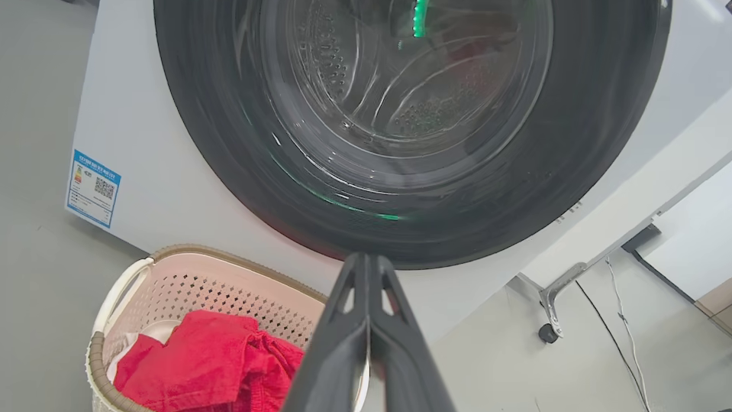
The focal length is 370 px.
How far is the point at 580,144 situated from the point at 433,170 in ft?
0.50

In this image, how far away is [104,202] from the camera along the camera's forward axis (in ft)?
1.66

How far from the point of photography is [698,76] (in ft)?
1.15

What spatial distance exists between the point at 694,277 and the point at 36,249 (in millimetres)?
3239

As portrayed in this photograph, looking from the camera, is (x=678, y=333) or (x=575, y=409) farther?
(x=678, y=333)

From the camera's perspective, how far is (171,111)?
0.43 m

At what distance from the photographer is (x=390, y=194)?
43.3 centimetres

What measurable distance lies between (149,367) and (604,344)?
1.44 metres

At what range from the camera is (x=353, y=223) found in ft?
1.44

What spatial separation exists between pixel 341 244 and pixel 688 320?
2.75 m

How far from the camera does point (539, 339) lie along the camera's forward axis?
40.45 inches

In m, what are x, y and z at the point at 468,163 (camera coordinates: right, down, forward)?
(0.116, -0.048, 0.425)

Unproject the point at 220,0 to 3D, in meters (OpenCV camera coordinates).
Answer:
(-0.135, -0.191, 0.361)

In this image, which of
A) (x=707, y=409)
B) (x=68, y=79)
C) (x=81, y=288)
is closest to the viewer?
(x=81, y=288)

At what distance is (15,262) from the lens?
1.380ft

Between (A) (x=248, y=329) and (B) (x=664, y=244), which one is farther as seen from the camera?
(B) (x=664, y=244)

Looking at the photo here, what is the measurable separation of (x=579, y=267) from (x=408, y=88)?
97.3 cm

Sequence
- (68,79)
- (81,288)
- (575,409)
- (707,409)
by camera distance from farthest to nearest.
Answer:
(707,409), (575,409), (68,79), (81,288)

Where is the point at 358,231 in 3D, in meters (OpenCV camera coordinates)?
(-0.008, 0.030, 0.441)

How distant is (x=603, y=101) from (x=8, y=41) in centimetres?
90.9

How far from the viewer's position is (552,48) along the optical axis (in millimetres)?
351

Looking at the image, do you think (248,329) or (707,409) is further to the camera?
(707,409)

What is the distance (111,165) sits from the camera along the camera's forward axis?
0.48m
